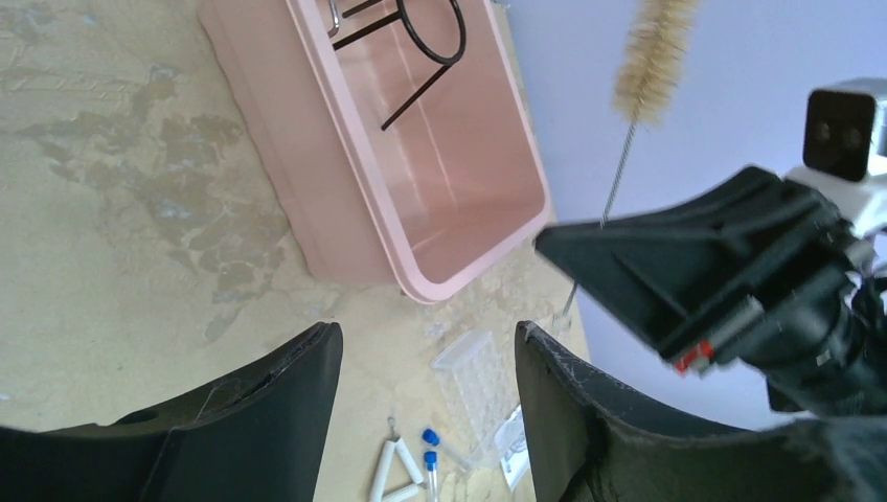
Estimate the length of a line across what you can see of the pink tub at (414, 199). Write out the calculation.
True size: about 22.9 cm
Opposite edges: (266, 168), (516, 89)
Size in pixels = sqrt((516 - 266)^2 + (168 - 89)^2) = 262 px
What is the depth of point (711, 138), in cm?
60.9
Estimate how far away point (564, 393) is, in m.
0.088
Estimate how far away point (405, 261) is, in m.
0.281
